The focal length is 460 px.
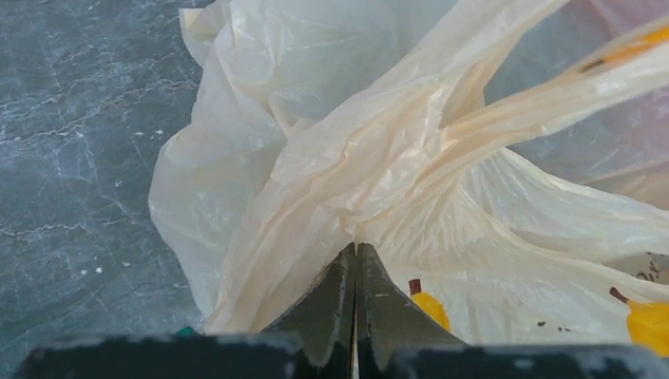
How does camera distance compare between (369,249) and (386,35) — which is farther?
(386,35)

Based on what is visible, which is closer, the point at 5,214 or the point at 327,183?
the point at 327,183

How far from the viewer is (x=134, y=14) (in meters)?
0.26

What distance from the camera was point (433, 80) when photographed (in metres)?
0.14

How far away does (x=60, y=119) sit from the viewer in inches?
9.86

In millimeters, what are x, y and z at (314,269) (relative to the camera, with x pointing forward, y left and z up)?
(154, 6, -27)

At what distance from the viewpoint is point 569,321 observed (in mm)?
175

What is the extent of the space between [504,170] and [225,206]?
125 millimetres

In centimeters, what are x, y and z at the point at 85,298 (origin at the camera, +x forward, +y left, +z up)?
(23.5, 12.4, -5.5)

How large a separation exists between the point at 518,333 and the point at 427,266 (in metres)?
0.04

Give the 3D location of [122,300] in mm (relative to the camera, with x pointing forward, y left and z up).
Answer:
(235, 106, -56)

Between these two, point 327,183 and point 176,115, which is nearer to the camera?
point 327,183

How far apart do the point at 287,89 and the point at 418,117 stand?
89 mm

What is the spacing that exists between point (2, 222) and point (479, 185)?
23.4cm

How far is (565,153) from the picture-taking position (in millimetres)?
227

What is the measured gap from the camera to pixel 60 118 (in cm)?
25.0

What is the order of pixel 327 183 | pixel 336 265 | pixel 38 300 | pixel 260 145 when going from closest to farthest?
pixel 336 265, pixel 327 183, pixel 260 145, pixel 38 300

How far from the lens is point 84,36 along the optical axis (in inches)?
10.21

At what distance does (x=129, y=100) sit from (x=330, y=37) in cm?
11.6

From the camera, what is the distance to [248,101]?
21.3 centimetres

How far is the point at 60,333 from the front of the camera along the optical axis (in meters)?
0.23

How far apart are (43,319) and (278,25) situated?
18.4cm

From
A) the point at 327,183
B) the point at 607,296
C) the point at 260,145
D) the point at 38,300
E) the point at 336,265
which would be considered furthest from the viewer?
the point at 38,300
